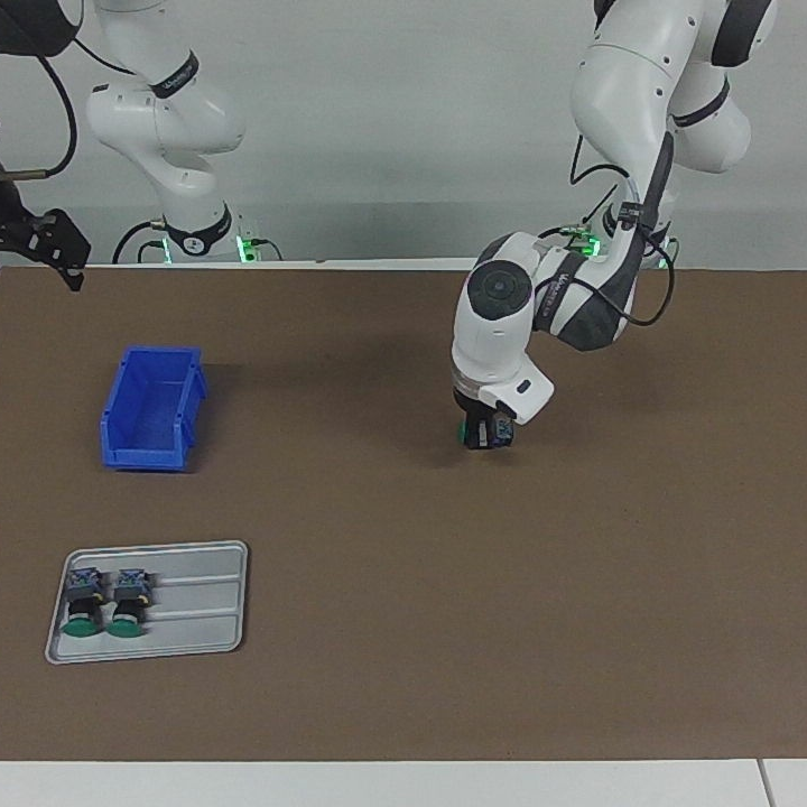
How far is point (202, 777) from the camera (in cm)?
77.1
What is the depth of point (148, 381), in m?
1.074
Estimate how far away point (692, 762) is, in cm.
78.5
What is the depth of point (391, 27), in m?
1.502
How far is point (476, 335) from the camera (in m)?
0.748
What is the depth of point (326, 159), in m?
1.767
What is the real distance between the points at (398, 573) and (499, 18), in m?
1.226
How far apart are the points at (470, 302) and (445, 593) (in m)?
0.392
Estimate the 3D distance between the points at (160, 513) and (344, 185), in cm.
115.6
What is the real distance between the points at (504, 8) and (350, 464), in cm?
108.7
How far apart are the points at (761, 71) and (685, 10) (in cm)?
109.2
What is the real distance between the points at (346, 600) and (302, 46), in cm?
123.7
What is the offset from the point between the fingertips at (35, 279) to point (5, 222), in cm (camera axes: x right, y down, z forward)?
3.5, -3.1, -11.2
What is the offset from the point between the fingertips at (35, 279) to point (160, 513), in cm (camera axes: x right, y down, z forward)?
4.9, 28.4, 22.6
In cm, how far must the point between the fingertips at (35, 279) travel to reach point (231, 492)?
38.6
